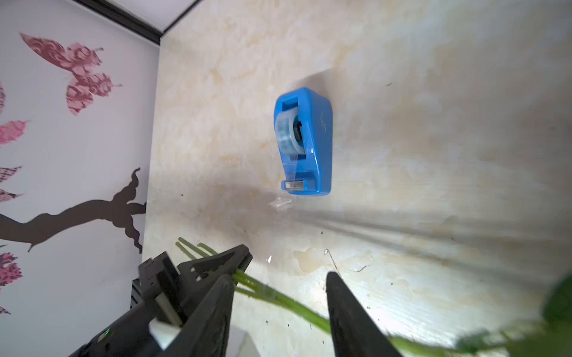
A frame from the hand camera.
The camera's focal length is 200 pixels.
wrist-cam end effector alignment to the blue tape dispenser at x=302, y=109 - Right: 0.024 meters / up: 0.046 meters.
axial distance tip to the blue tape dispenser - 0.165 meters.
